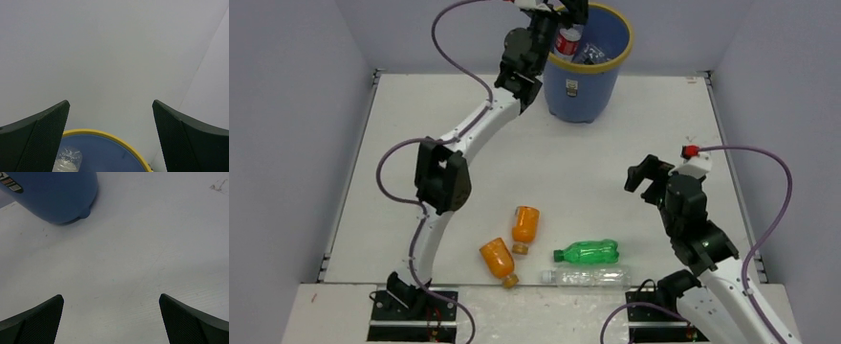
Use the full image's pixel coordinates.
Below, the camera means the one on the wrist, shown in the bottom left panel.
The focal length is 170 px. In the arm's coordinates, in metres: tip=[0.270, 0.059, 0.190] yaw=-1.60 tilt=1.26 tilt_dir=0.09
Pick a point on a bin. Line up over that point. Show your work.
Bin: at (55, 196)
Going straight down, the gripper lands at: (147, 316)
Error right in the image ≈ -0.158 m
Error up in the image ≈ 0.243 m
Image right, in the arm's axes = (cos(yaw), sin(yaw)) = (cos(-1.60), sin(-1.60)) = (-0.029, -1.000)
Image up, in the arm's axes = (-sin(yaw), cos(yaw)) = (1.000, -0.029)
Move = error right × image right + error up × image up = -0.158 × (-0.029, -1.000) + 0.243 × (1.000, -0.029) = (0.248, 0.151) m
Goal = tip + move = (0.270, 0.059) + (0.248, 0.151) = (0.518, 0.210) m
Length of the move = √(0.248² + 0.151²) = 0.290 m
Lined up already (within 0.02 m)? 0.290 ≥ 0.02, so no
